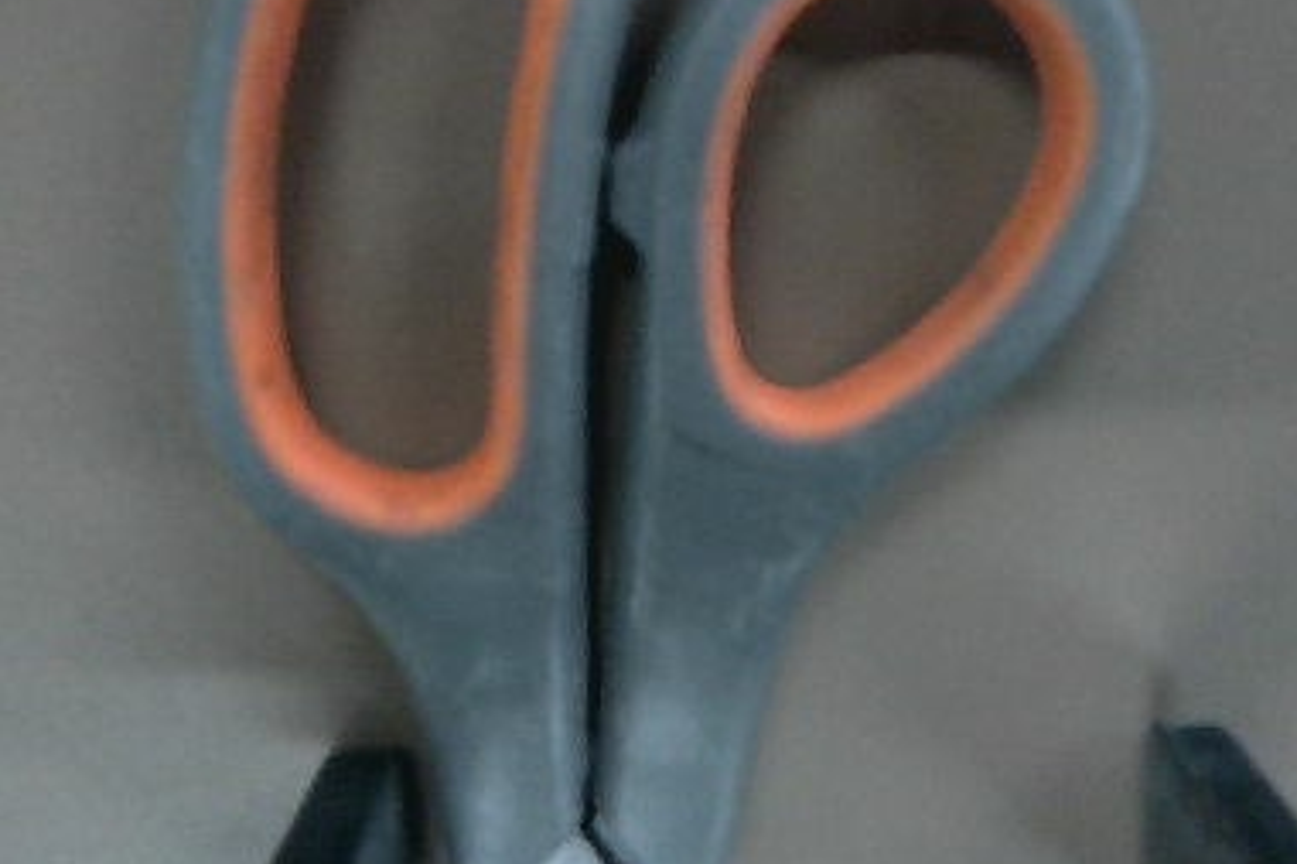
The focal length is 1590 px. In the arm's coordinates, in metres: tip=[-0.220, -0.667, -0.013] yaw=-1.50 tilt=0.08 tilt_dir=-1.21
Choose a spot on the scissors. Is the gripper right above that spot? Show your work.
Scissors: pixel (592, 807)
Going straight down, the gripper lands at: (773, 794)
Offset right in the picture ≈ -0.019 m
Offset up in the picture ≈ 0.007 m
Picture right, in the arm's axes = (cos(yaw), sin(yaw)) = (cos(-1.50), sin(-1.50)) = (0.071, -0.997)
Picture up, in the arm's axes = (-sin(yaw), cos(yaw)) = (0.997, 0.071)
Move = offset right * picture right + offset up * picture up = -0.019 * (0.071, -0.997) + 0.007 * (0.997, 0.071) = (0.006, 0.019) m
New position = tip + move = (-0.220, -0.667) + (0.006, 0.019) = (-0.214, -0.648) m
Distance to move = sqrt(0.006^2 + 0.019^2) = 0.01992 m
Lined up (within 0.02 m)? 0.01992 < 0.02, so yes
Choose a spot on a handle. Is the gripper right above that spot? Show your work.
Handle: pixel (462, 558)
Going straight down, the gripper lands at: (773, 794)
Offset right in the picture ≈ -0.029 m
Offset up in the picture ≈ 0.032 m
Picture right, in the arm's axes = (cos(yaw), sin(yaw)) = (cos(-1.50), sin(-1.50)) = (0.071, -0.997)
Picture up, in the arm's axes = (-sin(yaw), cos(yaw)) = (0.997, 0.071)
Move = offset right * picture right + offset up * picture up = -0.029 * (0.071, -0.997) + 0.032 * (0.997, 0.071) = (0.030, 0.031) m
New position = tip + move = (-0.220, -0.667) + (0.030, 0.031) = (-0.190, -0.636) m
Distance to move = sqrt(0.030^2 + 0.031^2) = 0.043 m
Lined up (within 0.02 m)? 0.043 >= 0.02, so no
